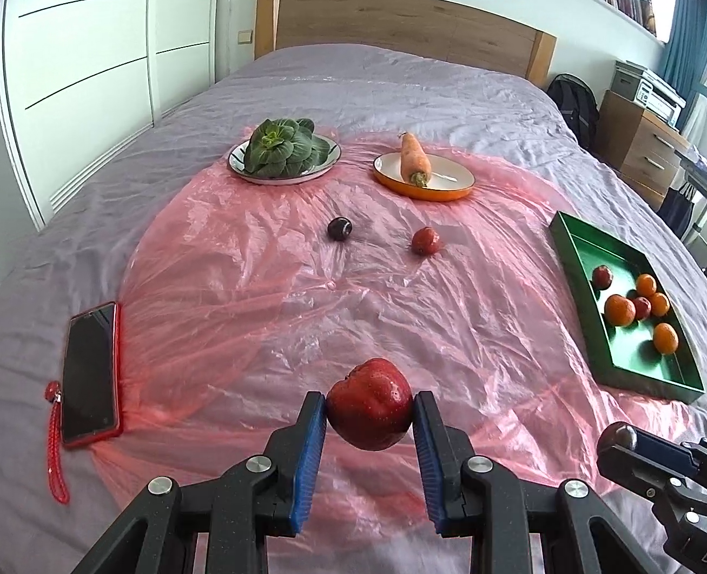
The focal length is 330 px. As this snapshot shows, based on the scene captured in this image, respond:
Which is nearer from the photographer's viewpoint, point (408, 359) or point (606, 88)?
point (408, 359)

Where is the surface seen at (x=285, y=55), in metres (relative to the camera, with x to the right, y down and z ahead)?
(-0.309, -1.039, 1.195)

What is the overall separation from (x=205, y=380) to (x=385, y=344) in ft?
0.517

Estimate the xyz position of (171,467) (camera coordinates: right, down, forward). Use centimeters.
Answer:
(-13.6, 12.9, 19.1)

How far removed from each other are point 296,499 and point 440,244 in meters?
0.351

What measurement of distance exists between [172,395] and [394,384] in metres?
0.211

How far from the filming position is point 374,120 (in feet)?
2.318

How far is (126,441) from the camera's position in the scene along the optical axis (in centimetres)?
20.1

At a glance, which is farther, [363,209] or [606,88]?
[606,88]

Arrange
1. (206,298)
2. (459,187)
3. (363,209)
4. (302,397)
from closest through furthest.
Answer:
1. (302,397)
2. (206,298)
3. (363,209)
4. (459,187)

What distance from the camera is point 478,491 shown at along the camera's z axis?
66 millimetres

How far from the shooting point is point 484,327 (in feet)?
1.005

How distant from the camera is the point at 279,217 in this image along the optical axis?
0.397 m

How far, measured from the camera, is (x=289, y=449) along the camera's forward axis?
8.3 centimetres

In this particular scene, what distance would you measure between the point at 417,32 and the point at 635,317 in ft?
5.388

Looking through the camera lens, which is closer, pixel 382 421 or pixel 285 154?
pixel 382 421

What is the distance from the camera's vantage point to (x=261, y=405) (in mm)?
235

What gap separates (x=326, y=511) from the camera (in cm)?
18.4

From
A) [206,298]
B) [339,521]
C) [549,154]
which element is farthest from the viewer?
[549,154]

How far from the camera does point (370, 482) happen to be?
199 millimetres

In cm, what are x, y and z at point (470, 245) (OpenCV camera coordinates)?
(13.9, -5.1, 37.8)

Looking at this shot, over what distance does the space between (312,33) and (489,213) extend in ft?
5.086

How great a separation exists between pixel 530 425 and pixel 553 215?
1.303 ft
